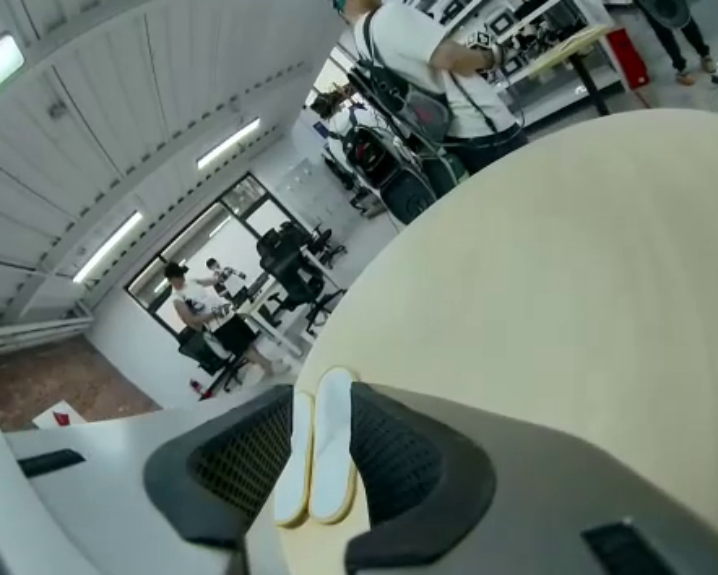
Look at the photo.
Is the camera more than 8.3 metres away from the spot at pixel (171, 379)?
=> no
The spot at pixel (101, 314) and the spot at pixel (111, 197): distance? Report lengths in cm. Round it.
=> 280
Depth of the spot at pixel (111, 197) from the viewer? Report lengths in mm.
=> 1914
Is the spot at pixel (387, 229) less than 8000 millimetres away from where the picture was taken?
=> yes
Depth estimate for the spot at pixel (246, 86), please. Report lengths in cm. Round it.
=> 267
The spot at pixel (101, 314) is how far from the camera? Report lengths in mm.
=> 3155
